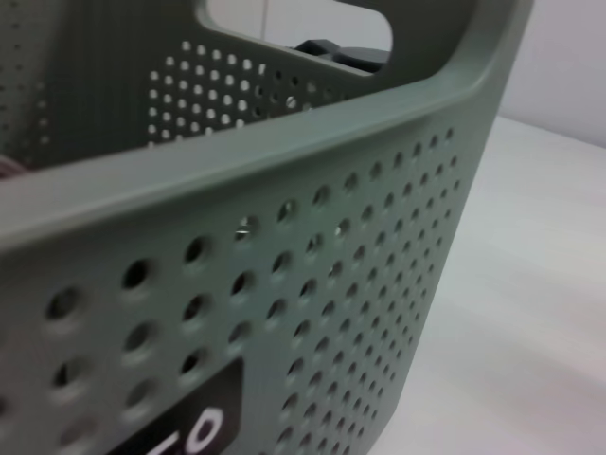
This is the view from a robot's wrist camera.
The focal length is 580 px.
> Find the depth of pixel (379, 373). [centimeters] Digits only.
18.5
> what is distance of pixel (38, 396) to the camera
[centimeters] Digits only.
7.0
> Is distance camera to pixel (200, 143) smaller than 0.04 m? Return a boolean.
false
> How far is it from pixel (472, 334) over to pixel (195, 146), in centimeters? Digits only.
27.8
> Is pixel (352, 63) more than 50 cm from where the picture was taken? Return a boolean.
false
